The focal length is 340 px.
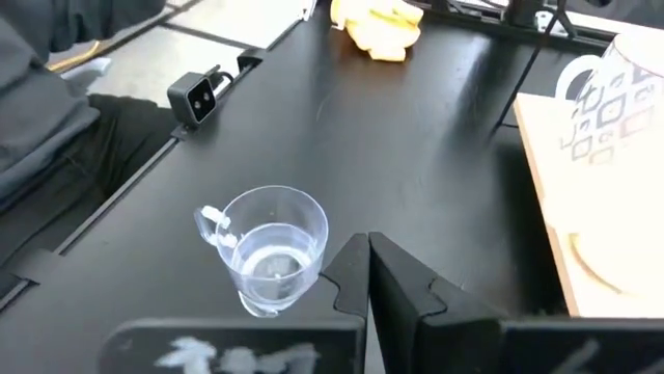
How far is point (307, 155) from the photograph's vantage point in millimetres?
375

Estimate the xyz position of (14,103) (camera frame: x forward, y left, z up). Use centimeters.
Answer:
(52.0, 49.9, 13.2)

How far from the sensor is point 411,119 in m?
0.426

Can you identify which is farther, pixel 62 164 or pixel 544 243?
pixel 62 164

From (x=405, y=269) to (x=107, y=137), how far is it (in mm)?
764

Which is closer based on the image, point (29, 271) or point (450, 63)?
point (29, 271)

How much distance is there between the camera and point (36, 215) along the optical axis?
53.7cm

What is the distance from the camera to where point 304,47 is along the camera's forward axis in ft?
1.693

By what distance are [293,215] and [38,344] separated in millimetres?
199

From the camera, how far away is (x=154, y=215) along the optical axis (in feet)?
1.019

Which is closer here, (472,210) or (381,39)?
(472,210)

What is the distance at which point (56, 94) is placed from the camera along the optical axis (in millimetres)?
591

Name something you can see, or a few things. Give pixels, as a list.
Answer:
- clear glass cup (268, 249)

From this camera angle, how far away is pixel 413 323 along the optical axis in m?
0.062

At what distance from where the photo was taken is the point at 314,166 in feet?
1.200

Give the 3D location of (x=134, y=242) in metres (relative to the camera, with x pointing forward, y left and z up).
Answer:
(0.291, 0.174, -0.047)

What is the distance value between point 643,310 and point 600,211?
0.074m

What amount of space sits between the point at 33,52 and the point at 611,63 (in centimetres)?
79.0
